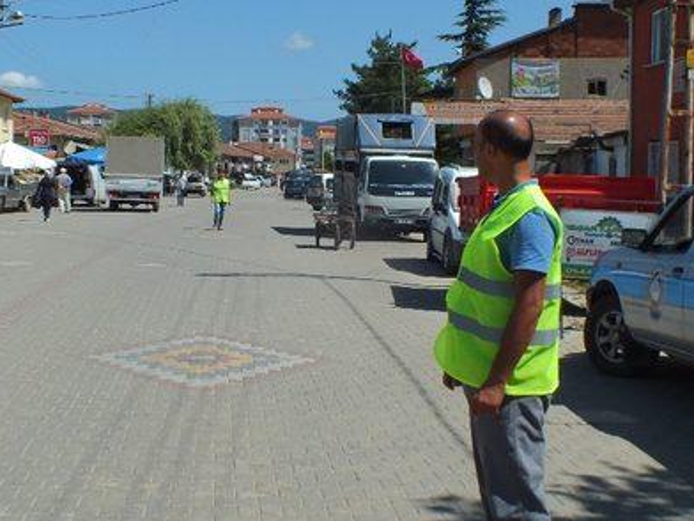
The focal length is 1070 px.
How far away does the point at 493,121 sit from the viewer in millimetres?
3943

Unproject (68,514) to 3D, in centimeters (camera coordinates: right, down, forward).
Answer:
(-138, 126, 534)

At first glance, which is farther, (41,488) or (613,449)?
(613,449)

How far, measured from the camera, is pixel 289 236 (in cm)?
2900

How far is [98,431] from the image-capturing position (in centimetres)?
707

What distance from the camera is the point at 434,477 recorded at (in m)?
6.13

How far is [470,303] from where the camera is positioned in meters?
3.91

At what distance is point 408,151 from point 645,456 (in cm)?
2171

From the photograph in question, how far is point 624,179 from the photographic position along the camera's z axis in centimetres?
1360

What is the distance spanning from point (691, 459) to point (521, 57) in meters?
44.9

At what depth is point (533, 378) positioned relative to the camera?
3.87m

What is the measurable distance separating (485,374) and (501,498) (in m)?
0.46

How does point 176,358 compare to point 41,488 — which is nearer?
point 41,488

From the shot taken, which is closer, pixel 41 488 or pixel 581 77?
pixel 41 488

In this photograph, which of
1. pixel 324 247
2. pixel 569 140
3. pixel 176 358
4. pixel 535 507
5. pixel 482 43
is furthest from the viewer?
pixel 482 43

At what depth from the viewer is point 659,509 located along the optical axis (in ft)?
18.5

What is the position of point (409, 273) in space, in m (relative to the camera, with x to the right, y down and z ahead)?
(1.12, 0.23, 19.14)

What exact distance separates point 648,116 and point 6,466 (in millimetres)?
22405

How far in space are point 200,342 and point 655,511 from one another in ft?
19.5

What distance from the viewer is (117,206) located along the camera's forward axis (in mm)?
47163

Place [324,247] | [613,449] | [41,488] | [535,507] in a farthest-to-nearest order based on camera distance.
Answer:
[324,247]
[613,449]
[41,488]
[535,507]

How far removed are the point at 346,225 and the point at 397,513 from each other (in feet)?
65.7

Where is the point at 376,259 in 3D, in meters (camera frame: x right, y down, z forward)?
(0.60, -0.02, 21.92)
